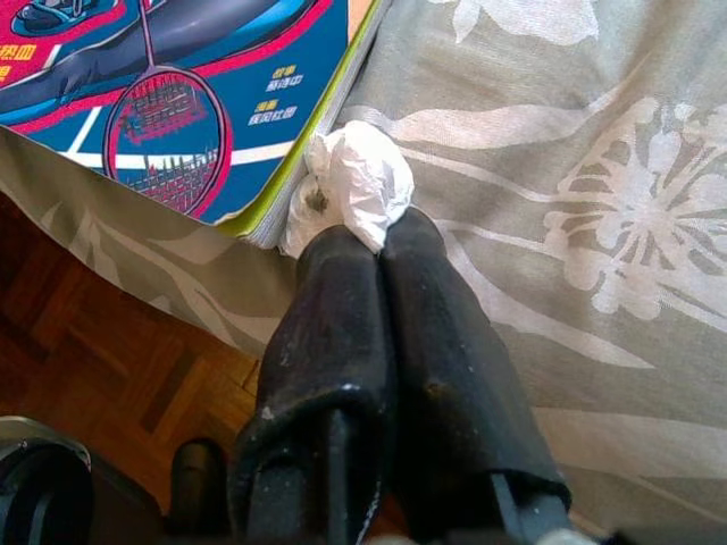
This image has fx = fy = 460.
Prompt: How far does the camera sit from point (532, 352)? Tell me briefly.
Response: The distance from the camera to point (532, 352) is 0.100 meters.

Prompt: need distance the crumpled white tissue located at (353, 183) to the book located at (172, 92)
Use a full sentence.
Response: distance from the crumpled white tissue located at (353, 183) to the book located at (172, 92) is roughly 0.065 meters

Prompt: Which is farther out, the crumpled white tissue located at (353, 183) or the book located at (172, 92)? Use a full sentence.
Response: Ranking the crumpled white tissue located at (353, 183) and the book located at (172, 92) by depth, the farther comes out as the book.

Prompt: What depth would a depth sensor at the camera report for point (401, 140)? Tell me briefly.
Response: Point (401, 140) sits 0.112 meters from the camera.

Prompt: Are the camera and point (366, 93) separated by more than 0.08 meters? True or false?
Response: True.

Prompt: Let me know the depth of point (199, 74). Tell me briefly.
Response: Looking through the camera, point (199, 74) is about 0.120 meters away.

Prompt: Estimate how far from the lens point (490, 148) is. Use a full sentence.
Response: From where the picture was taken, point (490, 148) is about 0.109 meters away.

Prompt: please estimate depth for point (180, 363)
Tell me briefly.
Response: Point (180, 363) has a depth from the camera of 0.651 meters.

